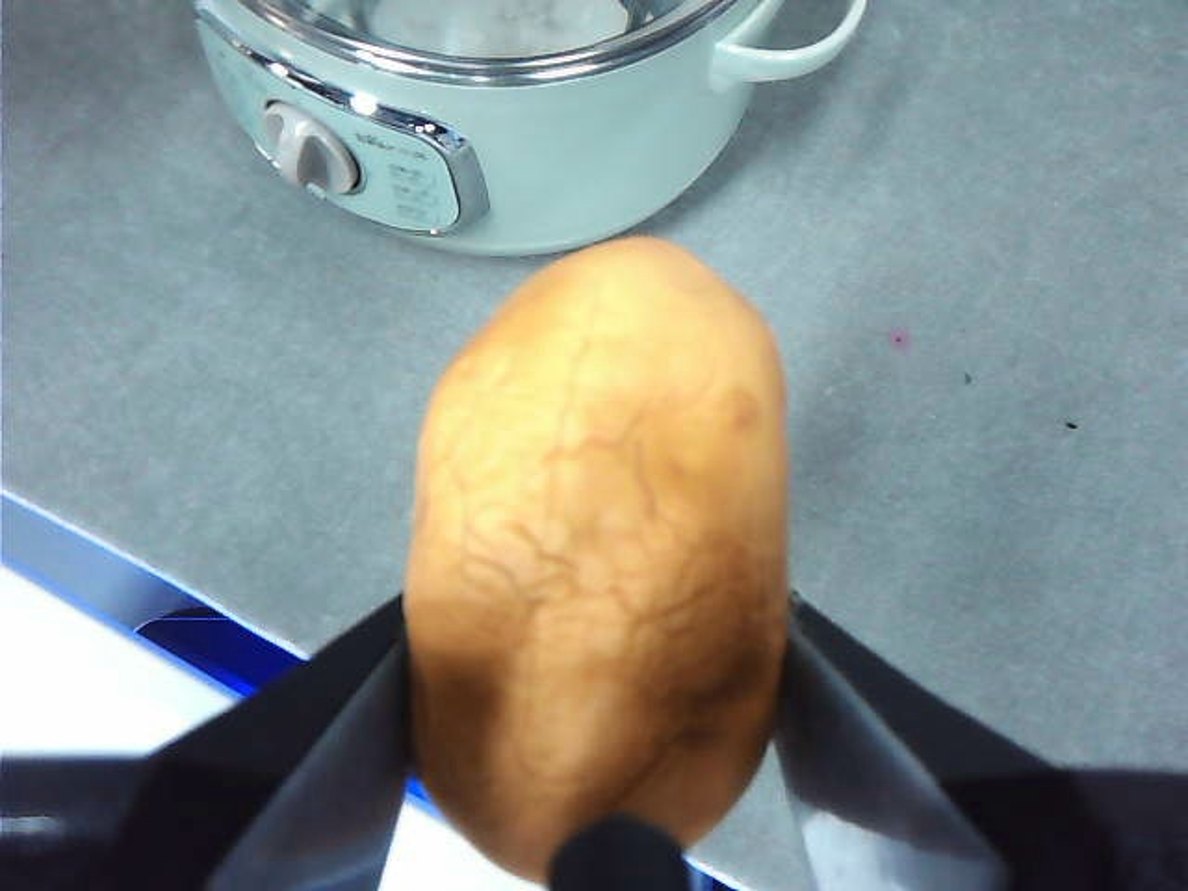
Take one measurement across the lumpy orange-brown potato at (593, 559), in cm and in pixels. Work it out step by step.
Real span ≈ 4.6 cm
Edge pixels: (409, 559), (786, 559)
Span in pixels = 786 - 409 = 377 px
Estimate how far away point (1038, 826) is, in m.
0.066
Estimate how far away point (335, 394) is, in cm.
38.1
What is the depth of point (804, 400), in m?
0.397
